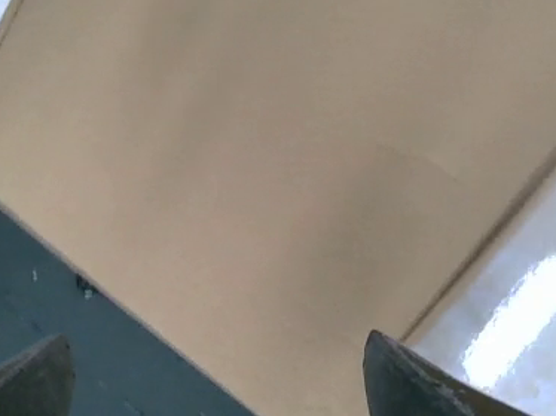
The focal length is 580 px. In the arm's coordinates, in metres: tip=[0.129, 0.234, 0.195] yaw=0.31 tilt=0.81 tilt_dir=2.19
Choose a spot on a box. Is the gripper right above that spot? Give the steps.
Box: pixel (268, 119)
Going straight down, the gripper lands at: (305, 282)
Gap right in the picture ≈ -0.018 m
Gap up in the picture ≈ 0.074 m
Picture right, in the arm's axes = (cos(yaw), sin(yaw)) = (cos(0.31), sin(0.31)) = (0.952, 0.305)
Picture up, in the arm's axes = (-sin(yaw), cos(yaw)) = (-0.305, 0.952)
Move = gap right × picture right + gap up × picture up = -0.018 × (0.952, 0.305) + 0.074 × (-0.305, 0.952) = (-0.040, 0.065) m
Goal = tip + move = (0.129, 0.234) + (-0.040, 0.065) = (0.089, 0.299) m
Distance to move = √((-0.040)² + 0.065²) = 0.076 m
Lined up (within 0.02 m)? 0.076 ≥ 0.02, so no
